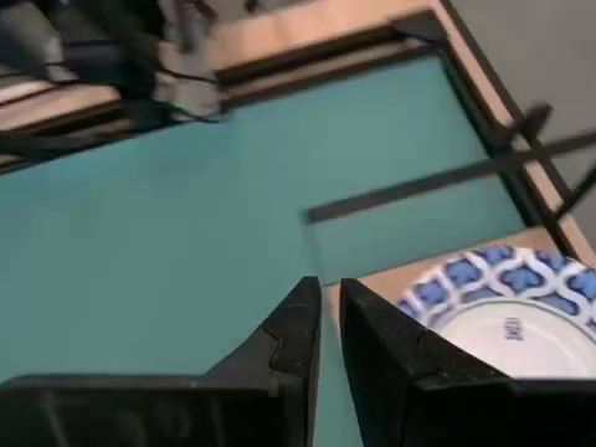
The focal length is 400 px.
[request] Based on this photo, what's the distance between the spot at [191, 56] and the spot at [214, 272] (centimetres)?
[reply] About 29.3cm.
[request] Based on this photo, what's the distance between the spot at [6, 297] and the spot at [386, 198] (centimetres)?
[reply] About 44.0cm.
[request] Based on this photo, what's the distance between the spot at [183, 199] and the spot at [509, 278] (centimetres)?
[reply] About 34.9cm.
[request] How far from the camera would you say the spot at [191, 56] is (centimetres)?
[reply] It's roughly 52.3cm from the lens.
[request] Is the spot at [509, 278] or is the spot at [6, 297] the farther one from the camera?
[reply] I think the spot at [6, 297].
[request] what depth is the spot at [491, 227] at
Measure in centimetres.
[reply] Roughly 41.1cm from the viewpoint.
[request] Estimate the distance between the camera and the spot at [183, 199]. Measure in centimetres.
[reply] Roughly 47.4cm from the viewpoint.
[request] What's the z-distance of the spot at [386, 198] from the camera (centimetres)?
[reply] 43.1cm.
